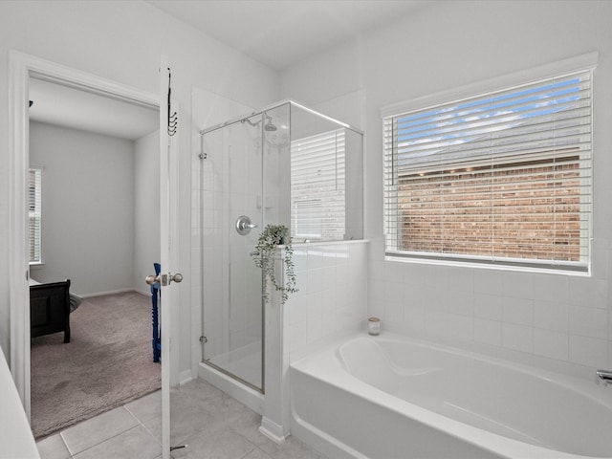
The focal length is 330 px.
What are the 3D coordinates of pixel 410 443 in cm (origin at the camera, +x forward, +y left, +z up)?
(139, -45, -91)

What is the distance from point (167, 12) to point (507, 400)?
332 cm

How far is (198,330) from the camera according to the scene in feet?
8.30

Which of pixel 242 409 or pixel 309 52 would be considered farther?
pixel 309 52

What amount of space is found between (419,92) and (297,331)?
183cm

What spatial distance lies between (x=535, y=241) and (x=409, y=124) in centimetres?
113

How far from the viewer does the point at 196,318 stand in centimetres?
252

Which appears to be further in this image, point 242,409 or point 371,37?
point 371,37

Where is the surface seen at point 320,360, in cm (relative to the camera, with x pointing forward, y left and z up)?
(192, -9, -77)

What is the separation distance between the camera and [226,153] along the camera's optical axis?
7.59 ft

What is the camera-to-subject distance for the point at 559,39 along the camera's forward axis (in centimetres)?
180

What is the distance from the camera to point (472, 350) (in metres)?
2.08

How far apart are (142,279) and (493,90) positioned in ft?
9.38

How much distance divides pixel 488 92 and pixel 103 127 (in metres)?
2.67

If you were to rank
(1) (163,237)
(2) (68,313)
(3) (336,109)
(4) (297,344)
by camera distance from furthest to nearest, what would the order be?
(3) (336,109)
(2) (68,313)
(4) (297,344)
(1) (163,237)

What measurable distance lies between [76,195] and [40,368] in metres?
1.18

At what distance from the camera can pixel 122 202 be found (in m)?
2.57

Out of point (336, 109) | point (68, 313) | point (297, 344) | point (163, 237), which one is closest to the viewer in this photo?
point (163, 237)

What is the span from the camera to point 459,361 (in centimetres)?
201

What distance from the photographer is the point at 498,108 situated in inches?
79.8

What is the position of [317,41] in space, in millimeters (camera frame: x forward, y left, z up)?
(2744, -101, 1580)

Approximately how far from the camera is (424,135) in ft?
7.67

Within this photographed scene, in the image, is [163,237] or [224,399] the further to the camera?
[224,399]
